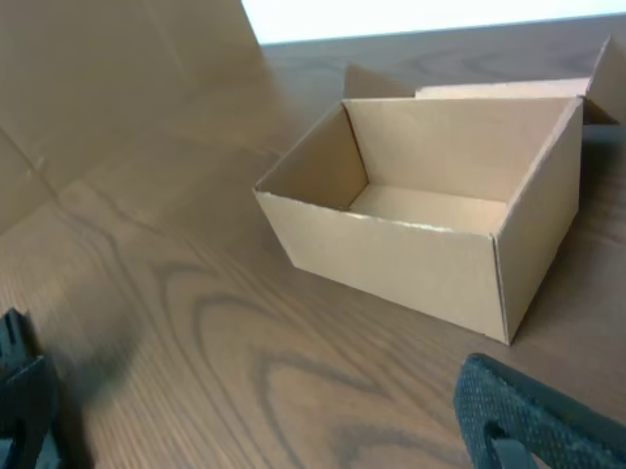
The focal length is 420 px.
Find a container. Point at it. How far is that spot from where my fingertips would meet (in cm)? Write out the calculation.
Where the fingertips would meet: pixel (250, 388), depth ≈ 9.5 cm
Container: pixel (411, 266), depth ≈ 27.7 cm
Forward = object depth - fingertip depth = 27.7 - 9.5 = 18.2 cm
Right of the fingertips ≈ 10.5 cm
Down from the fingertips ≈ -1.3 cm
Straight-line distance = √(forward² + right² + down²) = √(18.2² + 10.5² + (-1.3)²) = 21.1 cm
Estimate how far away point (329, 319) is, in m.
0.347
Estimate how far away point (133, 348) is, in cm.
42.5
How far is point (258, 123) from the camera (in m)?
0.691
